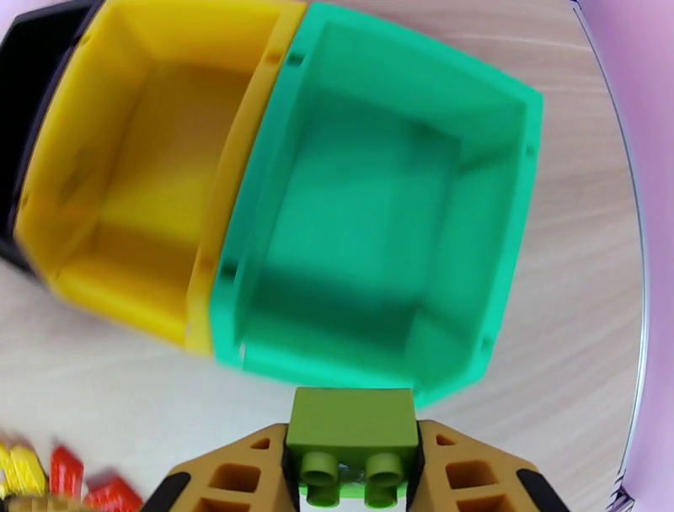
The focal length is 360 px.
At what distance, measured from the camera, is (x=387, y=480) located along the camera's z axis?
2.91 inches

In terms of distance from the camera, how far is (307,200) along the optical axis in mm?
205

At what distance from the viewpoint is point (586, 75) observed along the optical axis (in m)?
0.225

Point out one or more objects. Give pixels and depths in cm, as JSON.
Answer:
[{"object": "green bin", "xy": [505, 202], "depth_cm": 14.8}, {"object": "desk", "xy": [557, 404], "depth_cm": 24.0}, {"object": "green lego", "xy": [355, 425], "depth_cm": 7.9}]

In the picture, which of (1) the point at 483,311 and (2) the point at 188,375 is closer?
(1) the point at 483,311

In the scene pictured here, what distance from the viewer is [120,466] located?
0.204 meters

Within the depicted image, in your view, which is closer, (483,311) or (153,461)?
(483,311)

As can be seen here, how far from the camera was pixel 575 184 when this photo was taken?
228mm

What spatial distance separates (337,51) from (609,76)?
308 millimetres

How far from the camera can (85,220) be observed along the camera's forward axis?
17.3cm

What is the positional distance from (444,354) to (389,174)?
0.109 meters

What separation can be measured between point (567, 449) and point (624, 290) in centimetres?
15.7

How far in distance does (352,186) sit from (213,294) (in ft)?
0.367

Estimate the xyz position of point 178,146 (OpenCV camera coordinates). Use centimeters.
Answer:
(-10.6, -7.4, 19.5)

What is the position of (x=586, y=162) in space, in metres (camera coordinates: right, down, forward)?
(0.196, -0.083, 0.229)

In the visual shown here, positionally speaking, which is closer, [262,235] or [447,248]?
[262,235]

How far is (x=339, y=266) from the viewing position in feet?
0.689

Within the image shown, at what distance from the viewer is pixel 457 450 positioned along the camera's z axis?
7.1 cm
